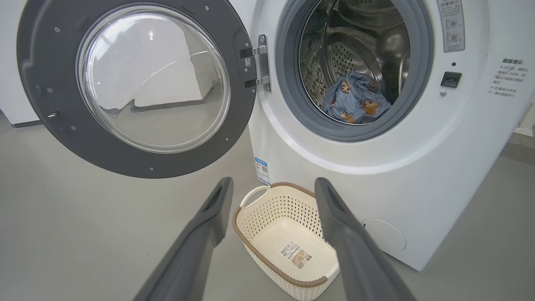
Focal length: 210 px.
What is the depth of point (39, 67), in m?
0.317
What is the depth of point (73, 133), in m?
0.375
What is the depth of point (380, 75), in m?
0.638
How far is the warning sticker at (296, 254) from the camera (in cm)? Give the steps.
Actual size ≈ 6.9 cm
Edge pixels: (285, 245), (306, 263)
Size in the image = √((306 - 285)² + (263 - 245)²) = 28 px
Depth = focal length × actual size / size in the image = 210 × 6.9 / 28 = 51.8 cm
